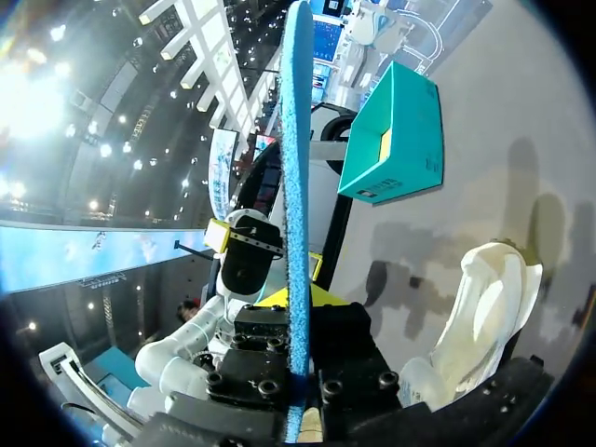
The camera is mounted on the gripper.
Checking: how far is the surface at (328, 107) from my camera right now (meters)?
about 2.794 m
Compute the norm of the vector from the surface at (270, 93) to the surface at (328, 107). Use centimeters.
about 529.6 cm
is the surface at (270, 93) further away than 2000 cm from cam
no
